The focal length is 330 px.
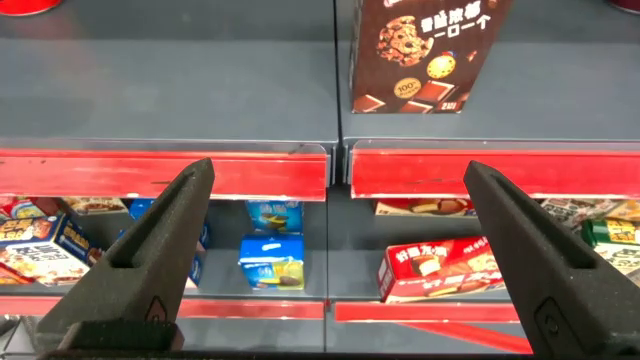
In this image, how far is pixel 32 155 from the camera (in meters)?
0.245

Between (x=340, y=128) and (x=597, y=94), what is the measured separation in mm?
215

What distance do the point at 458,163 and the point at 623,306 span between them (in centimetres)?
18.1

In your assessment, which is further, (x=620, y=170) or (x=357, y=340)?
(x=357, y=340)

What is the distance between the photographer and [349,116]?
0.253m

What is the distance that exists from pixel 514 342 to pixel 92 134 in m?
0.967

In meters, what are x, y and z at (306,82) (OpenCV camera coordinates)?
(-0.010, -0.082, 0.279)

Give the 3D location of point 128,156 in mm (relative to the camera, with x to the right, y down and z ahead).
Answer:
(-142, -17, 244)

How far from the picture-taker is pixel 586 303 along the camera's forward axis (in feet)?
0.220

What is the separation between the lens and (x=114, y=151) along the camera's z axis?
0.247 metres

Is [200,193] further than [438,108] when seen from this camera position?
No

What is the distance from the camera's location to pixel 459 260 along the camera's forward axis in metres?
0.482

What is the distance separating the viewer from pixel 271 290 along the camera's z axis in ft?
1.830

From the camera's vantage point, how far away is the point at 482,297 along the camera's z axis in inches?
21.72

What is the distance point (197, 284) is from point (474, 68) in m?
0.532

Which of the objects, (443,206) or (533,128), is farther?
(443,206)

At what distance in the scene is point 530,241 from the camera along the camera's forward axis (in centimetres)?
8.4

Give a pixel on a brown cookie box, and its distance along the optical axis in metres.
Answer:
[424, 49], 0.209 metres
